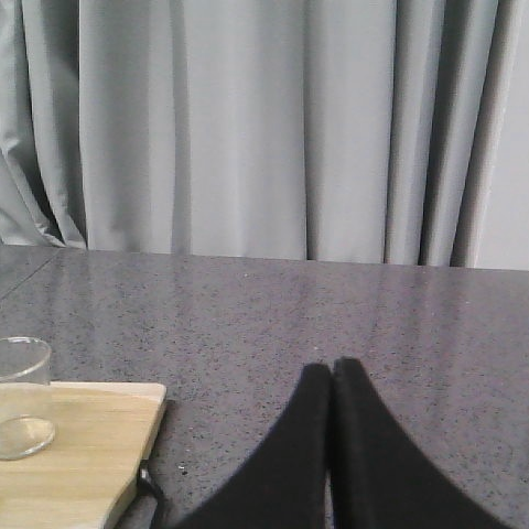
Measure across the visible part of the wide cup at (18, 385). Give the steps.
Actual span: about 7.5 cm
Opposite edges: (18, 337), (18, 457)
Apparent span = 457 - 337 = 120 px
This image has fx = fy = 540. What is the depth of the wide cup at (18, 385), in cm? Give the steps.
Depth = focal length * actual span / apparent span = 540 * 7.5 / 120 = 33.8 cm
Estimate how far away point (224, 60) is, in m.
0.688
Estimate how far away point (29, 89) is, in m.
0.654
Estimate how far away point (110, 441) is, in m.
0.357
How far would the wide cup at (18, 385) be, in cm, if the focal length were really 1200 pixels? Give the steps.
Depth = focal length * actual span / apparent span = 1200 * 7.5 / 120 = 75.0 cm
